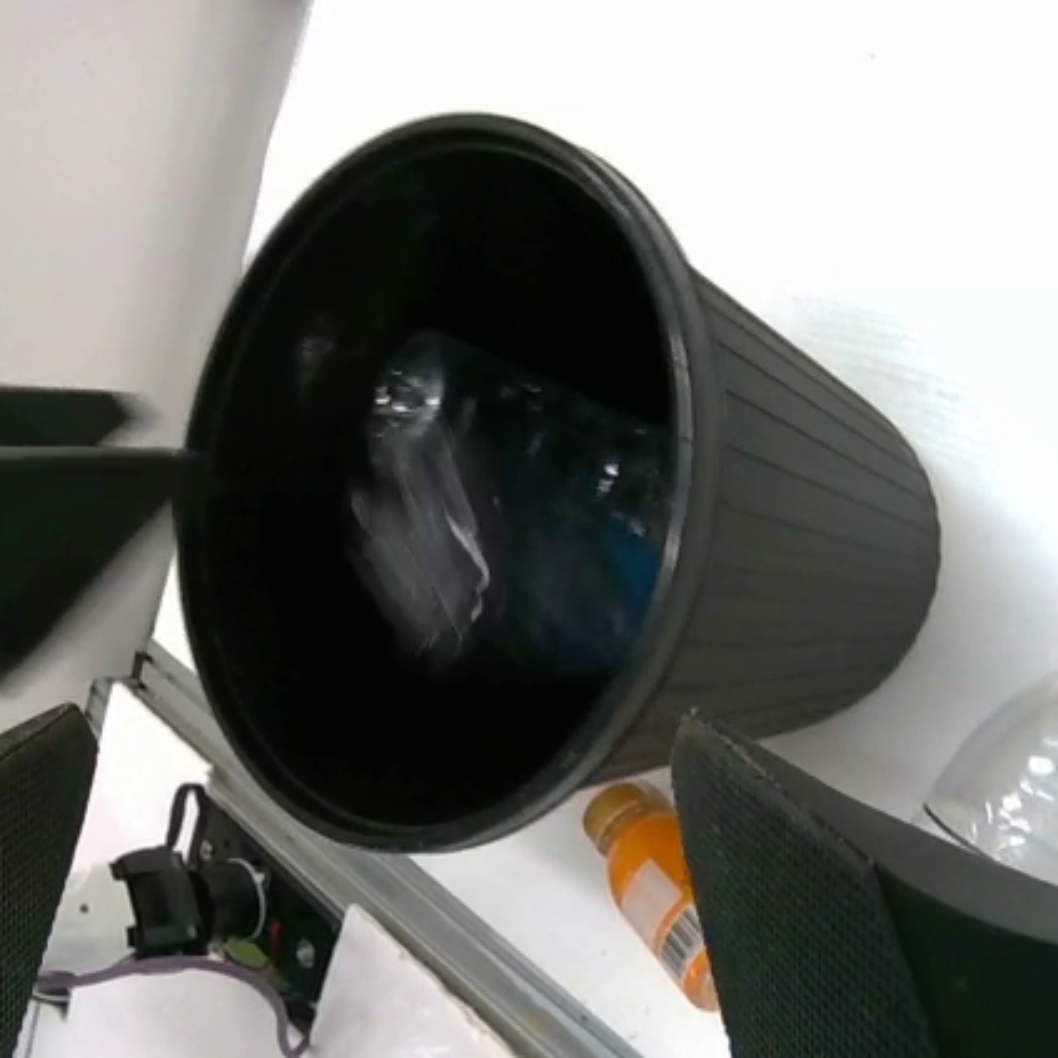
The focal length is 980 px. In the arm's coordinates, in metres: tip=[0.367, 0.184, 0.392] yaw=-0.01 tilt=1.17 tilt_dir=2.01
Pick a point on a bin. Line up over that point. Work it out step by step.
Bin: at (797, 550)
Spot straight below the gripper: (1040, 713)
Offset right in the picture ~ -0.021 m
Offset up in the picture ~ 0.051 m
Picture right, in the arm's axes = (cos(yaw), sin(yaw)) = (cos(-0.01), sin(-0.01)) = (1.000, -0.010)
Picture up, in the arm's axes = (-sin(yaw), cos(yaw)) = (0.010, 1.000)
Move = offset right * picture right + offset up * picture up = -0.021 * (1.000, -0.010) + 0.051 * (0.010, 1.000) = (-0.020, 0.051) m
Target = tip + move = (0.367, 0.184) + (-0.020, 0.051) = (0.347, 0.235) m
Distance to move = sqrt((-0.020)**2 + 0.051**2) = 0.055 m
Lined up before moving (within 0.02 m)? 0.055 >= 0.02, so no
